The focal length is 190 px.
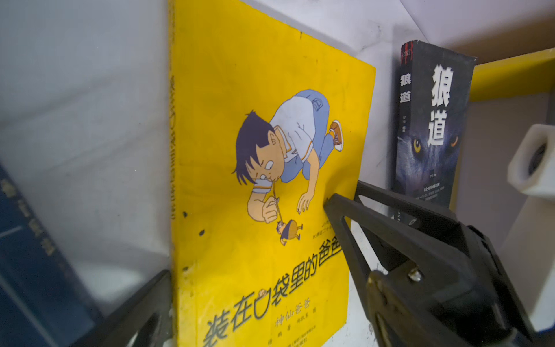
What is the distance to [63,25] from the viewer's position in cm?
7.0

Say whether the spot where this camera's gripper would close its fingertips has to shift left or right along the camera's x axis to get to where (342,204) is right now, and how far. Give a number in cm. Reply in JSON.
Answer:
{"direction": "right", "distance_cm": 5.1}

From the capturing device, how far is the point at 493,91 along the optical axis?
39.9 cm

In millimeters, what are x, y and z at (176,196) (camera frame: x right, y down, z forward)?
(-43, 11, 88)

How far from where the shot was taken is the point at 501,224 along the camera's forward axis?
446mm

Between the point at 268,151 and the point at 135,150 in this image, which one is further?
the point at 268,151

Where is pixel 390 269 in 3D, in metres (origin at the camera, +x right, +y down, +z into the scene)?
(0.103, 0.081, 0.170)

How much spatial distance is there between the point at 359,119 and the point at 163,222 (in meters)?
0.156

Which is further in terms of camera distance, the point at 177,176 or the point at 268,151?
the point at 268,151

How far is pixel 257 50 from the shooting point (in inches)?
4.03

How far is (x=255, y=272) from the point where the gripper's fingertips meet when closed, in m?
0.027

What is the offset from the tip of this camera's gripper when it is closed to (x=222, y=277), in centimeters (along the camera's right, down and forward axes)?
(-2.6, 0.2, 1.0)

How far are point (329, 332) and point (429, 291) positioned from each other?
0.370ft

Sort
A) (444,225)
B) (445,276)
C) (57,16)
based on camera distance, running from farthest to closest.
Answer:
(444,225) > (445,276) > (57,16)

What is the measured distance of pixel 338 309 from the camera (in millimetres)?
182

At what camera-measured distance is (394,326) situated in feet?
0.254

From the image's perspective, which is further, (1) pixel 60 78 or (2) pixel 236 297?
(2) pixel 236 297

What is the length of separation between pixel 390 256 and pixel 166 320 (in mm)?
170

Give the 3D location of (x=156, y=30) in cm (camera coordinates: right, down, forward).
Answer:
(-5.2, -5.9, 8.8)

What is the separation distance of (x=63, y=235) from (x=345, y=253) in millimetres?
153

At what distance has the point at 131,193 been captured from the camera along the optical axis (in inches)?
3.42

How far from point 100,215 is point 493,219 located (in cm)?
70.2

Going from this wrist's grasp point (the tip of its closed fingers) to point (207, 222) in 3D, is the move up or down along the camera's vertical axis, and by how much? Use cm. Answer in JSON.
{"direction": "up", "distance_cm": 2.7}

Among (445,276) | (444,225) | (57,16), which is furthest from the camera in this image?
(444,225)

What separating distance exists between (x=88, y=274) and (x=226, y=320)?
0.226 feet

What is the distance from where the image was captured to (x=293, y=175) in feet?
0.420

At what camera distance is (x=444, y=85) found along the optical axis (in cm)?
25.1
